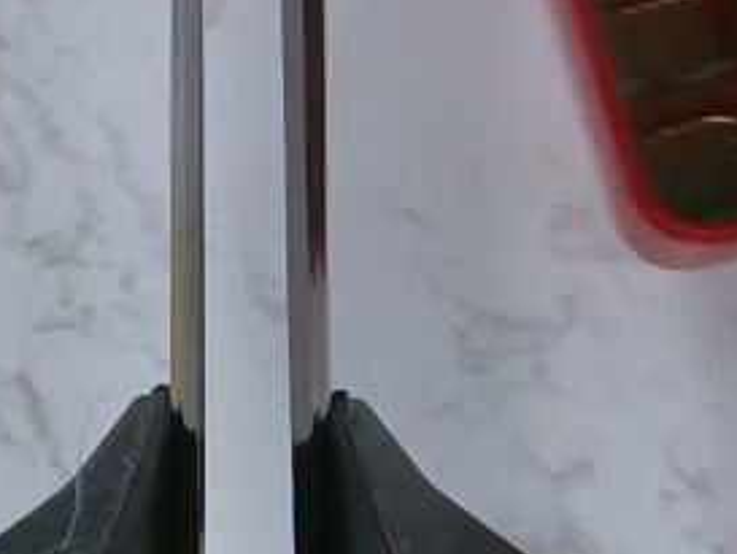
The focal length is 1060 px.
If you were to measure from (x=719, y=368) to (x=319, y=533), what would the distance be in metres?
0.242

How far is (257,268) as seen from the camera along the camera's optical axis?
0.370m

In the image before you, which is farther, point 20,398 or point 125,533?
point 20,398

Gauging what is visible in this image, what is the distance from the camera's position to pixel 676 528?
339 millimetres

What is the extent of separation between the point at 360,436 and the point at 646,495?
9.41 inches

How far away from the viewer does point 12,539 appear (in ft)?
0.301

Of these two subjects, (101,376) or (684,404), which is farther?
(101,376)

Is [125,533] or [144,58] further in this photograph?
[144,58]

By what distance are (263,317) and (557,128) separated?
0.118 metres

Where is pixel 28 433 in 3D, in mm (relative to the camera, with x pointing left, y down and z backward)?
(124, 57, -375)

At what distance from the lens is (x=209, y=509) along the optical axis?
361mm

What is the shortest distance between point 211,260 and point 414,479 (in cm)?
26.9

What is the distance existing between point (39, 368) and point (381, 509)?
303 millimetres

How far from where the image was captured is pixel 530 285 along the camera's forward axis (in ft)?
1.164

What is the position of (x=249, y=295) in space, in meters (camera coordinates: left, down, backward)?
(0.042, 0.007, -0.369)

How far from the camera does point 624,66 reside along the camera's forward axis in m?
0.353

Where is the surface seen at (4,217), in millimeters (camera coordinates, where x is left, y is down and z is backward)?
(138, -22, -388)

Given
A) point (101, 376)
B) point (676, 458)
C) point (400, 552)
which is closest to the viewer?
point (400, 552)

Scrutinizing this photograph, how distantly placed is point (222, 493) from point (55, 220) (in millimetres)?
118

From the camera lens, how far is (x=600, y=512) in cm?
34.3

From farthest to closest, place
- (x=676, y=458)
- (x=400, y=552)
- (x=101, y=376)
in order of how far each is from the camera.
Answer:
(x=101, y=376) > (x=676, y=458) > (x=400, y=552)

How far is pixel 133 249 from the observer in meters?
0.378

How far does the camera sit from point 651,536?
0.339m
